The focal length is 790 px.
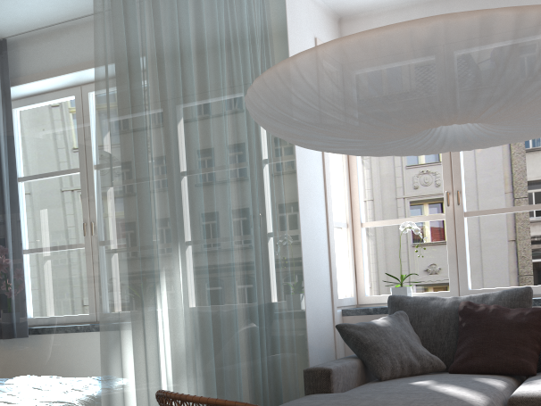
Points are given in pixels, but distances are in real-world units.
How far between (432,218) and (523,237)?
56.1 m

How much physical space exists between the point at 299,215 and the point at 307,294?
46cm

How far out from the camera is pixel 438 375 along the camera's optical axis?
13.7ft

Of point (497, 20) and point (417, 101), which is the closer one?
point (497, 20)

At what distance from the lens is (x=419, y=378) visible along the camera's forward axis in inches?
160

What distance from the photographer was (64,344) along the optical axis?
8.41ft

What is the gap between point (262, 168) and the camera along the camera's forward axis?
4191mm

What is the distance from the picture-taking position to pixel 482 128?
2930mm

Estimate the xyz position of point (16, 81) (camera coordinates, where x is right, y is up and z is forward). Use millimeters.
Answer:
(-801, 379, 2529)

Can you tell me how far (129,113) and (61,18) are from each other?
457mm

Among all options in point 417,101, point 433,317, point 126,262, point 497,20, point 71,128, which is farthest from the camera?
point 433,317

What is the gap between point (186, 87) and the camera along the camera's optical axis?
11.6 feet

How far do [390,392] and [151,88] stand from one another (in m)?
1.72

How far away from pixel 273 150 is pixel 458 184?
57.7 inches

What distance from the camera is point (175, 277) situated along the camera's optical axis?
3.26 meters

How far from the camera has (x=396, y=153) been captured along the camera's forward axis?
3161mm

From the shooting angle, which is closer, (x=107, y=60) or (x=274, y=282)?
(x=107, y=60)

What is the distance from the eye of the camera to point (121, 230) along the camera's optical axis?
2950 millimetres

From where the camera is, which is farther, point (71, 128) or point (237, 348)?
point (237, 348)

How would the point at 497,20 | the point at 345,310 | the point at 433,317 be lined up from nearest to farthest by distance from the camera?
the point at 497,20
the point at 433,317
the point at 345,310

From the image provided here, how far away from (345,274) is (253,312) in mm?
17857

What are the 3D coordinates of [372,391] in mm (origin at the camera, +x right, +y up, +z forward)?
(487, -892, 3691)

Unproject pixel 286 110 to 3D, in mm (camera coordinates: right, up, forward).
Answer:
(50, 300, 2653)
